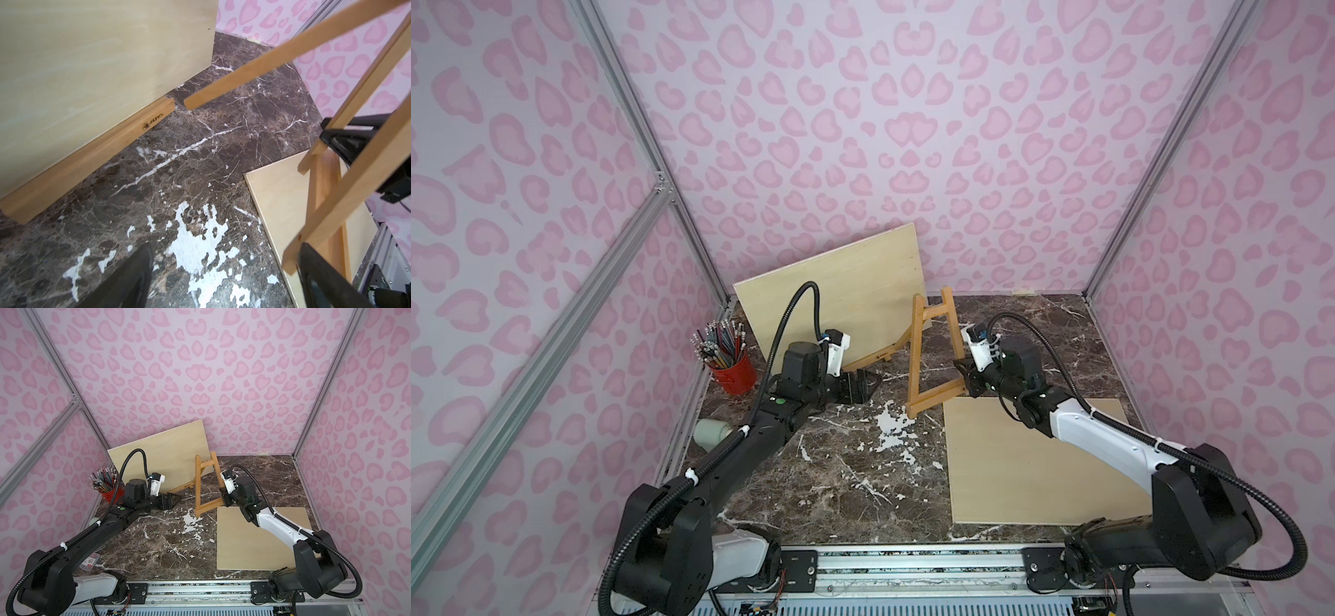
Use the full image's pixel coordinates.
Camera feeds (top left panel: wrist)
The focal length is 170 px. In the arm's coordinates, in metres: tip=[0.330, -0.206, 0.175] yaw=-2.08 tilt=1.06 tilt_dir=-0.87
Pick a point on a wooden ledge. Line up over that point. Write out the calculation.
Wooden ledge: pixel (90, 160)
Where the gripper would land: (155, 251)
Error right in the image ≈ -0.088 m
Error up in the image ≈ 0.075 m
Image right, in the arm's axes = (cos(yaw), sin(yaw)) = (cos(-2.08), sin(-2.08)) = (-0.487, -0.873)
Image up, in the arm's axes = (-sin(yaw), cos(yaw)) = (0.873, -0.487)
Move = error right * image right + error up * image up = -0.088 * (-0.487, -0.873) + 0.075 * (0.873, -0.487) = (0.108, 0.040) m
New position = tip + move = (0.330, -0.206) + (0.108, 0.040) = (0.438, -0.166) m
Distance to move = sqrt(0.108^2 + 0.040^2) = 0.115 m
Lined up already (within 0.02 m)? 0.115 >= 0.02, so no
